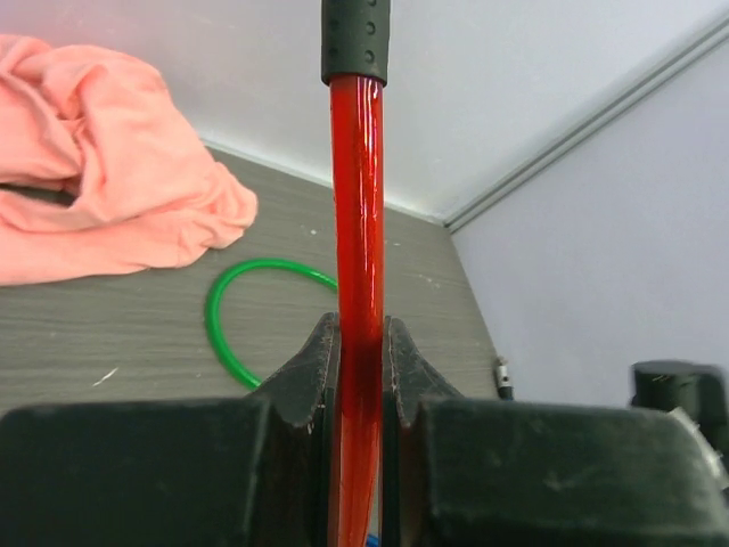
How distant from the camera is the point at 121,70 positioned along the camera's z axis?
43.8cm

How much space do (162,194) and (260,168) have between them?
23.5 centimetres

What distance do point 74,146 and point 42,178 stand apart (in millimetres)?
39

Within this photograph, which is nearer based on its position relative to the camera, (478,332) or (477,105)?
(477,105)

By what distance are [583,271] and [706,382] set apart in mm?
481

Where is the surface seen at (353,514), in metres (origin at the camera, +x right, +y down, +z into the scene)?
(-0.003, 0.067, 0.125)

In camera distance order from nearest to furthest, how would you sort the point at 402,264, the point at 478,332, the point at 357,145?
the point at 357,145
the point at 402,264
the point at 478,332

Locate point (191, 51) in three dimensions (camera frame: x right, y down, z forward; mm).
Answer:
(-203, -263, 521)

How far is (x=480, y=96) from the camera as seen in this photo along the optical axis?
0.711 m

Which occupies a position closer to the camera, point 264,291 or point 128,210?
point 128,210

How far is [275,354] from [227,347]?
6.4 centimetres

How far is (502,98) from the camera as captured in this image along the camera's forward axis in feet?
2.399

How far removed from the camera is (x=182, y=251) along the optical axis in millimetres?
482

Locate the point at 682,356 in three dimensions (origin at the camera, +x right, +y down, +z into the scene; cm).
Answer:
(49.9, 12.6, 69.3)

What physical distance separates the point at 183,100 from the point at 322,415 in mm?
600

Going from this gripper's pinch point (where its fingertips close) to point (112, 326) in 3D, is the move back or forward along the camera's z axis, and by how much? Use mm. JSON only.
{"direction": "forward", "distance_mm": 262}

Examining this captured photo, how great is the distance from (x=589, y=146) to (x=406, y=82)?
411 millimetres

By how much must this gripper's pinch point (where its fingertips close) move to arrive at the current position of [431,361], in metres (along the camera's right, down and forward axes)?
(0.107, 0.119, 0.556)

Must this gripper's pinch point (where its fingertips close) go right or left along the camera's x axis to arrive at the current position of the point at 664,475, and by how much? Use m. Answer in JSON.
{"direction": "right", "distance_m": 0.024}

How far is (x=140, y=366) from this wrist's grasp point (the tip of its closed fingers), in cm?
33.8

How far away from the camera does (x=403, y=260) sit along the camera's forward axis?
80.3cm

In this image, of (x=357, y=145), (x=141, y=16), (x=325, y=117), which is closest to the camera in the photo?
(x=357, y=145)

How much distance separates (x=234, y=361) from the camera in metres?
0.467

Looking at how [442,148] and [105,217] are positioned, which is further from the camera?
[442,148]

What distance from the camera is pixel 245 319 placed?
1.682 ft

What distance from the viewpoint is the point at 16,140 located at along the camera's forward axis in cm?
36.7

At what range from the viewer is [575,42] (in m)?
0.667
